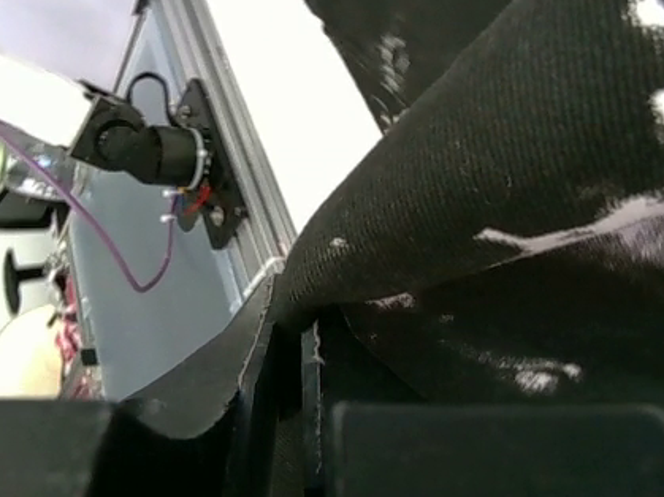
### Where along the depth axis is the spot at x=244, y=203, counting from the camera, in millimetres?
602mm, roughly.

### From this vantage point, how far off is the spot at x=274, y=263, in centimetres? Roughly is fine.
Close to 55cm.

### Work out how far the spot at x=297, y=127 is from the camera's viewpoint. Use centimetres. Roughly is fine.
Approximately 53cm.

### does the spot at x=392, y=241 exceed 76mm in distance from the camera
Yes.

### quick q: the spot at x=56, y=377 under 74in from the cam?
Yes.

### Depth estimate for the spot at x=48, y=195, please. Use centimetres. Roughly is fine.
Close to 102cm.

